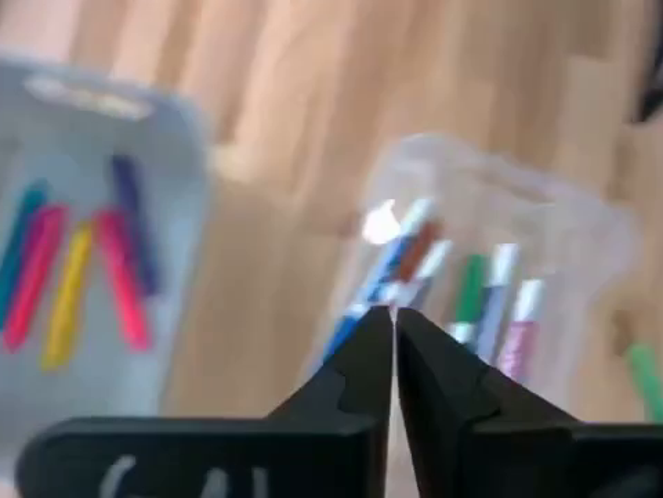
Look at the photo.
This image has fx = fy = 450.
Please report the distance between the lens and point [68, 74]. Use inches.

8.6 in

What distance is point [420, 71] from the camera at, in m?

0.305 m

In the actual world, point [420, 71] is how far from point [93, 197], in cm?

22.5 cm

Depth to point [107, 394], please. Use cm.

26.2 cm

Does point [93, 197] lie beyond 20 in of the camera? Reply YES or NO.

NO

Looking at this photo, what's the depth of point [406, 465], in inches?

10.6 in

